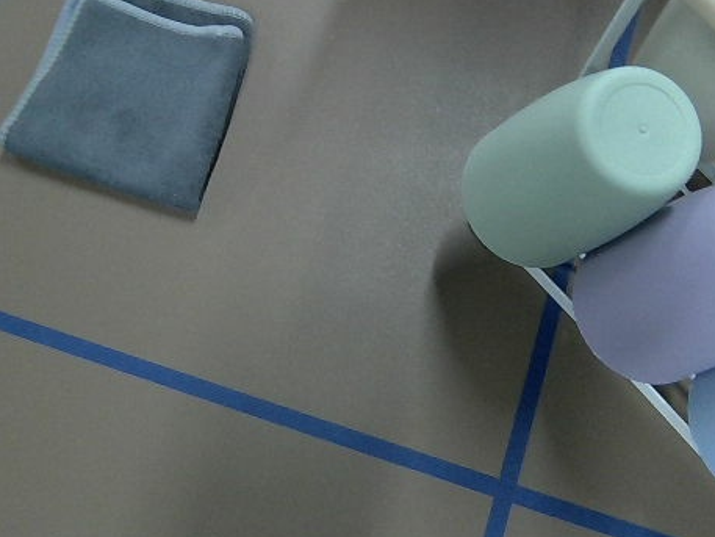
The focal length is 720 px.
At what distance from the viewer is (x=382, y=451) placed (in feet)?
1.295

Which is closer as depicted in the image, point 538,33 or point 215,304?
point 215,304

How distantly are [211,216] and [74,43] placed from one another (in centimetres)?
14.0

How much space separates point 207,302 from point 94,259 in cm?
7.2

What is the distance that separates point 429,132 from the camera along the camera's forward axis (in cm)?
44.9

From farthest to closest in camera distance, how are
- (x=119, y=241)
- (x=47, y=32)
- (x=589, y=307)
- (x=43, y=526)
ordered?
(x=47, y=32)
(x=119, y=241)
(x=43, y=526)
(x=589, y=307)

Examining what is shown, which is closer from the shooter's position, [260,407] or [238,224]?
[260,407]

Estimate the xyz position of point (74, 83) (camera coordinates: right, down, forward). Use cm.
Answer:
(-17.1, -11.2, 44.2)

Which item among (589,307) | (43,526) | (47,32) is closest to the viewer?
(589,307)

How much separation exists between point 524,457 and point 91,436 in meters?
0.236

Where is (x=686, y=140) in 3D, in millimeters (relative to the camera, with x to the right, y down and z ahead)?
(126, -49, 275)

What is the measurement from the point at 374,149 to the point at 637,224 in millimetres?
186

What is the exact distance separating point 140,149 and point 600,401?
0.997ft

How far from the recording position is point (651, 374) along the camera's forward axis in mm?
339

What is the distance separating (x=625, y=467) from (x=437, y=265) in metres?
0.152

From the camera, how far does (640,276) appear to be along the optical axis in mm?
304

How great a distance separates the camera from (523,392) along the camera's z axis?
1.327ft

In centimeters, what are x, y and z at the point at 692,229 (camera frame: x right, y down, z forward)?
(13.1, -1.5, 28.0)

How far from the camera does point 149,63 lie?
1.474 feet

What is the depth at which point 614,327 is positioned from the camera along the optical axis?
0.328m

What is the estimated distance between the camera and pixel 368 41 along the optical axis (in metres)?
0.467

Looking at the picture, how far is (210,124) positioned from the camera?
1.429 ft

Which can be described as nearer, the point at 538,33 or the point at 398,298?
the point at 398,298
